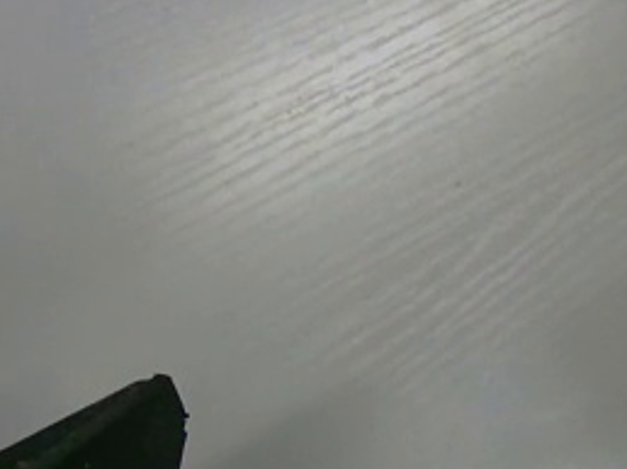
Has the point at column 134, row 287 got more than 0.17m of space between it and the camera? (yes/no)
Answer: yes
Checking: how far is the point at column 76, row 348 from my camera right now?
Answer: ~0.248m
Estimate the true distance between the point at column 596, row 428 and the point at column 533, row 263.
Answer: ~0.056m
Please report the distance between the lens and the point at column 596, row 428.
Answer: ~0.282m
